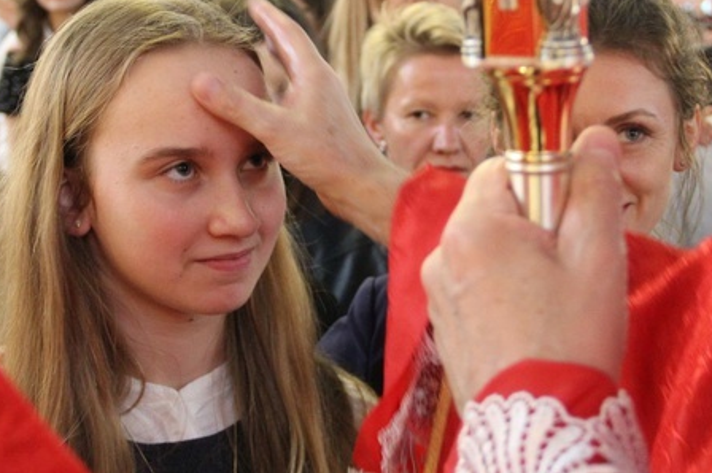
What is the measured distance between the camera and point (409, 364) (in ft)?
3.47

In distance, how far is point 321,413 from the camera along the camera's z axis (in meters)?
1.64

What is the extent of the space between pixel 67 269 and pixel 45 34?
299 cm

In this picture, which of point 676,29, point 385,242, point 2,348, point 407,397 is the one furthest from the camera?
point 676,29

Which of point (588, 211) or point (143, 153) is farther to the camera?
point (143, 153)

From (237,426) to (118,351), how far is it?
173 millimetres

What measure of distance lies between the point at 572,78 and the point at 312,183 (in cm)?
56

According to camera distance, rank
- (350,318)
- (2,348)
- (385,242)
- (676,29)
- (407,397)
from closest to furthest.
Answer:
(407,397) → (385,242) → (2,348) → (676,29) → (350,318)

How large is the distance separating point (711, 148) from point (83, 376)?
5.64 feet

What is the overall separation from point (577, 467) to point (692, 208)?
1827 mm

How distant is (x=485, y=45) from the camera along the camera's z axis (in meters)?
0.85

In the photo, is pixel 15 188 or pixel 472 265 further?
pixel 15 188

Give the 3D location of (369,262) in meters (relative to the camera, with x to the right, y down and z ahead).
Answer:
(0.03, 0.05, 2.63)

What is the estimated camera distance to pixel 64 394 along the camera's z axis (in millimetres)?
1464

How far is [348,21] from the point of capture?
3371mm

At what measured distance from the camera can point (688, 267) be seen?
41.1 inches

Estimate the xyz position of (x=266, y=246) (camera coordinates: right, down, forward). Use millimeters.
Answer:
(-103, 12, 1527)

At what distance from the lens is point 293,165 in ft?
4.52

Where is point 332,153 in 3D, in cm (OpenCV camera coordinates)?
(-2, -9, 136)

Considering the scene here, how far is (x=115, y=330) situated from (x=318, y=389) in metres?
0.28

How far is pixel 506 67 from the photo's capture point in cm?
83

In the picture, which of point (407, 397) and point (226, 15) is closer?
point (407, 397)

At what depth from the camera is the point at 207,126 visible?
4.79 ft
